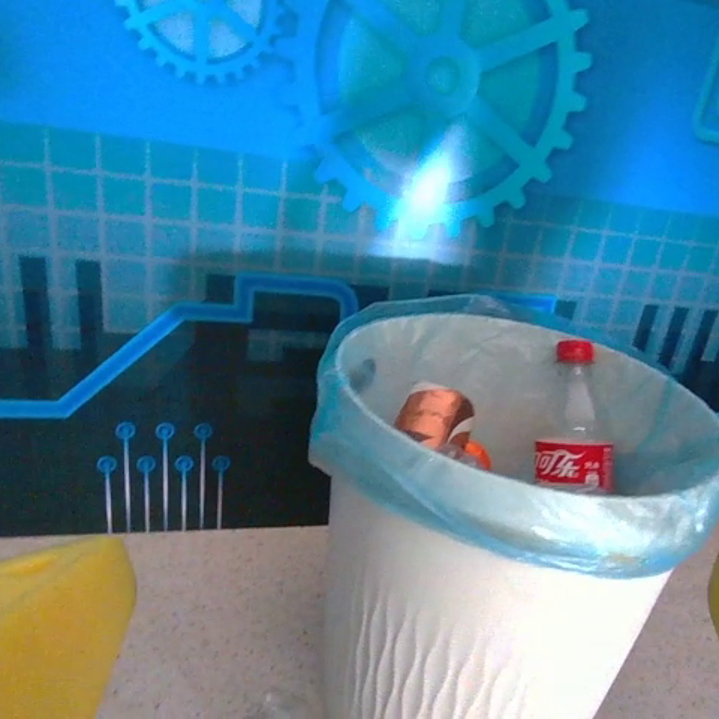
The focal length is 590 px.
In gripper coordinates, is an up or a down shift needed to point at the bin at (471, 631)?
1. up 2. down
2.
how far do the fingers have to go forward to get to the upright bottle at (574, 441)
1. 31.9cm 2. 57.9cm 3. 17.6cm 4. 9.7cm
1.
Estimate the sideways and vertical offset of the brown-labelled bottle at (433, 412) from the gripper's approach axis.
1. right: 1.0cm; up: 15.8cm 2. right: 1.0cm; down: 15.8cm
2.
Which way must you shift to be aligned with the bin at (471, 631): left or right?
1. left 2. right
2.
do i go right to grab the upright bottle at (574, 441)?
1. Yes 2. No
1.
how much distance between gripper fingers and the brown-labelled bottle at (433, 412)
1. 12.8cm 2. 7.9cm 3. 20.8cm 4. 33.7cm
4.
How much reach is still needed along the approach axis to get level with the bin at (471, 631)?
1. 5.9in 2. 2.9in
1.
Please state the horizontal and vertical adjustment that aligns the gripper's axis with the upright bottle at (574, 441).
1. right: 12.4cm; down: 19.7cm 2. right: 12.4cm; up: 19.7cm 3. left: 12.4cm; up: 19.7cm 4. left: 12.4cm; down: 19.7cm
1.
